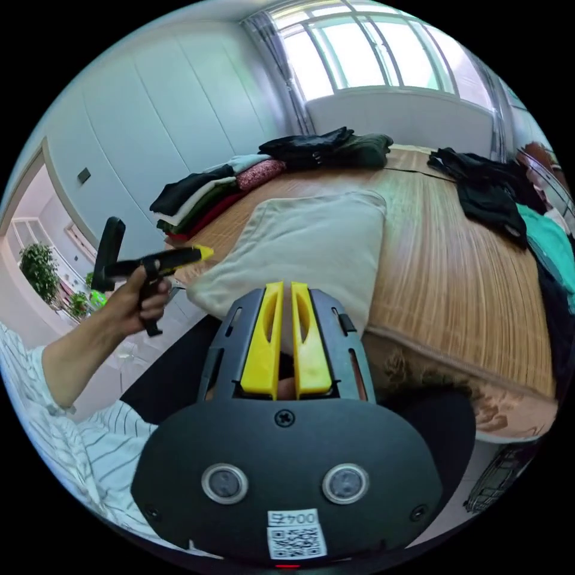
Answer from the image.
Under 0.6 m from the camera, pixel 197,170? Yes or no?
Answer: No.
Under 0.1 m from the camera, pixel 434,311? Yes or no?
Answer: No.
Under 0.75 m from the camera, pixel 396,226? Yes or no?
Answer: Yes.
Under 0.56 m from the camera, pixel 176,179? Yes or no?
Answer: No.
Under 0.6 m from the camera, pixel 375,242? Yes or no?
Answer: Yes.
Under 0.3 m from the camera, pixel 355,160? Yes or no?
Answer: No.
